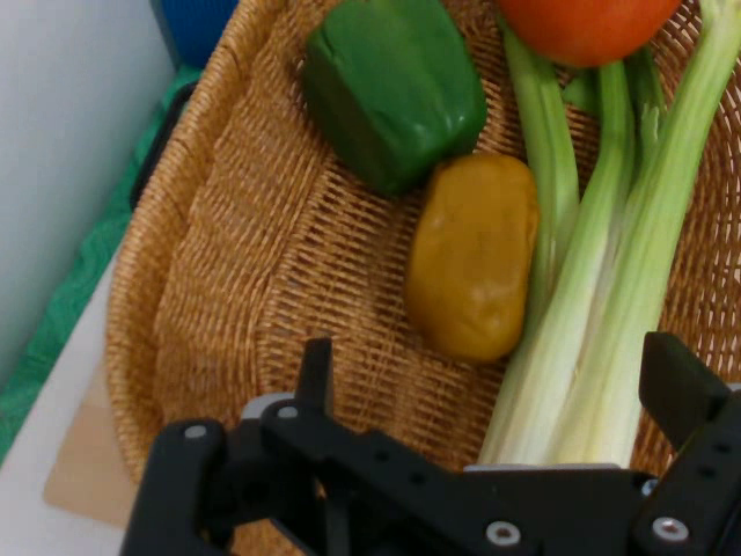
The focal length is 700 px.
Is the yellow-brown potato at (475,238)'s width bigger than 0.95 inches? yep
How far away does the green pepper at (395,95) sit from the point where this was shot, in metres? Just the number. 0.294
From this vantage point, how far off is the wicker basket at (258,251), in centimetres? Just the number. 32.5
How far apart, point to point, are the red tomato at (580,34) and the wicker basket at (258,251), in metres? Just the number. 0.174
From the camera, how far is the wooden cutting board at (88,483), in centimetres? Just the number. 30.2
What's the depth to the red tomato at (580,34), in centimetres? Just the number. 31.1
